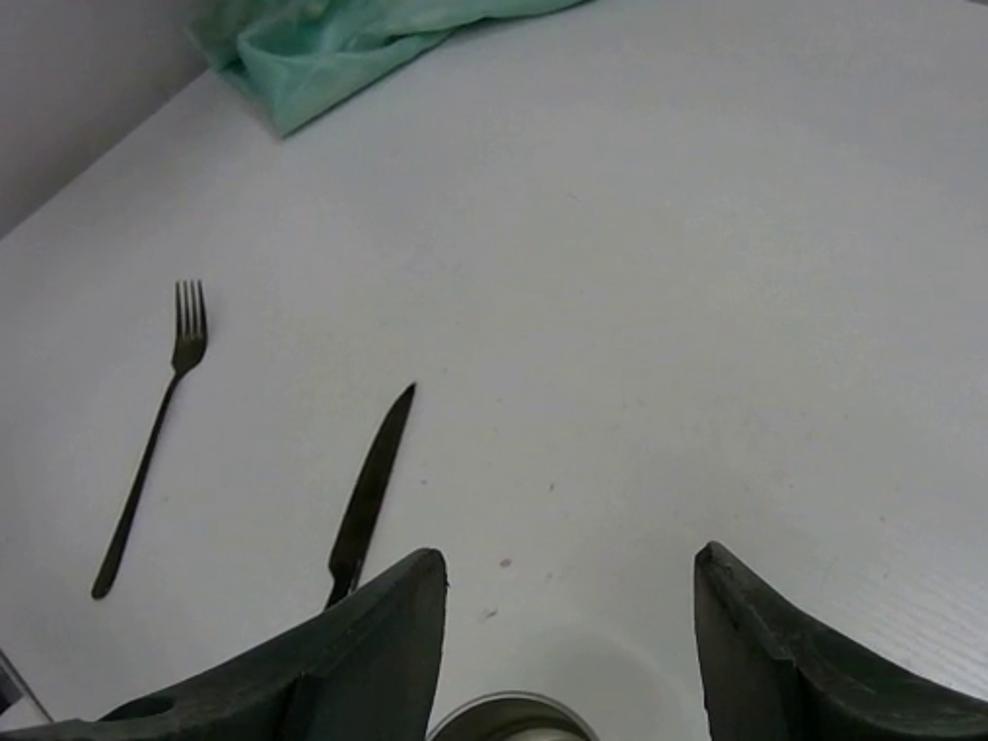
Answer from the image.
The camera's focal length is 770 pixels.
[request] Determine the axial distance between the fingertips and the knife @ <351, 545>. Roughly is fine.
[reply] 6 in
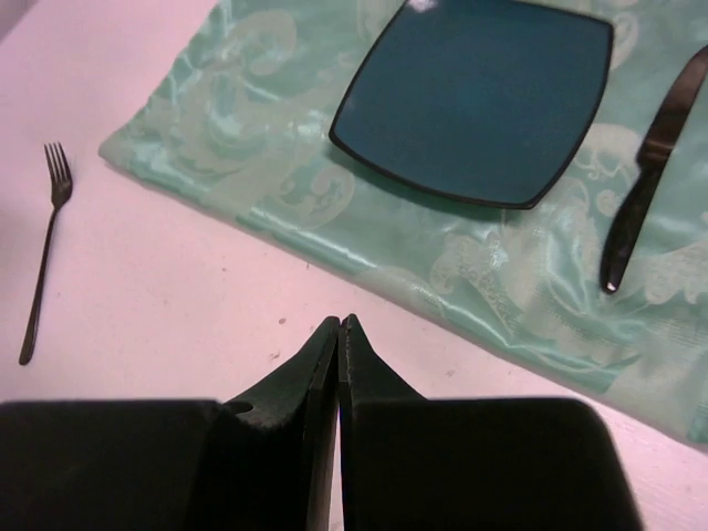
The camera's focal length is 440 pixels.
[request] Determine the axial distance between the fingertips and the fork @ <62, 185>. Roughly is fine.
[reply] 10 in
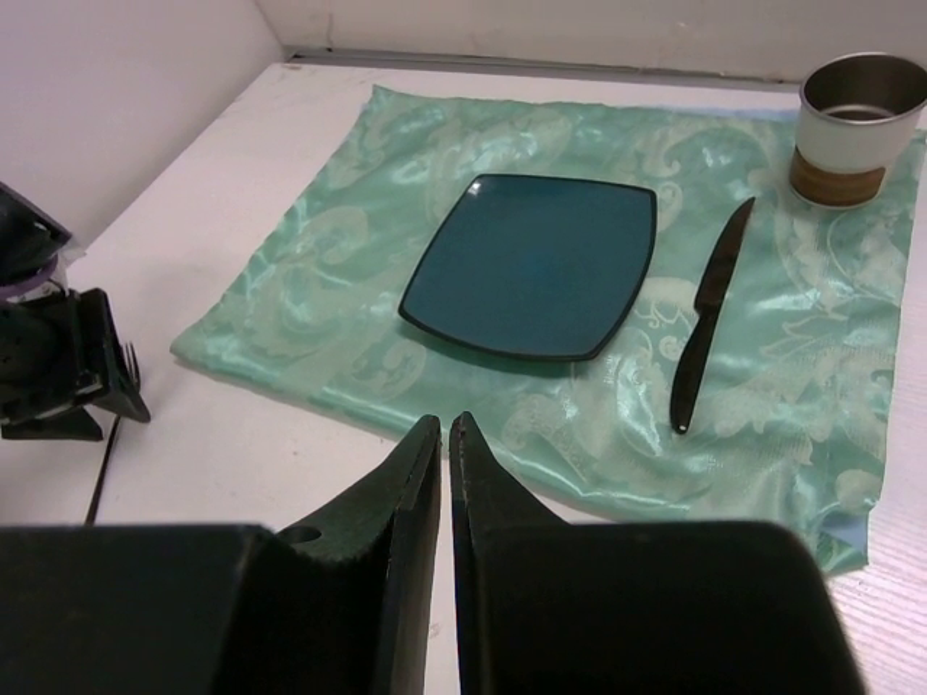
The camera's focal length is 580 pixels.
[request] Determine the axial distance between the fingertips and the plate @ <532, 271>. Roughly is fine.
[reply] 10 in
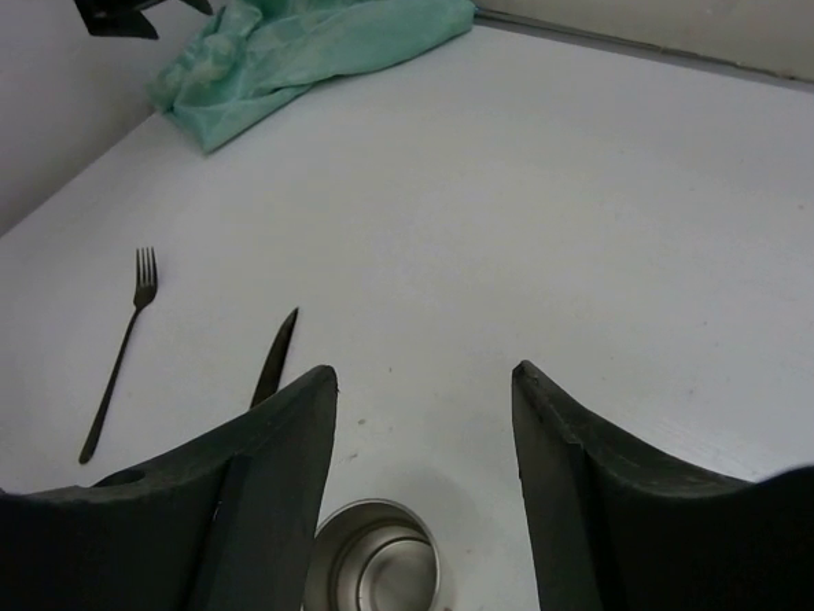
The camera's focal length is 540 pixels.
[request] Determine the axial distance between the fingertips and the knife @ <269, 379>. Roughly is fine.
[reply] 6 in
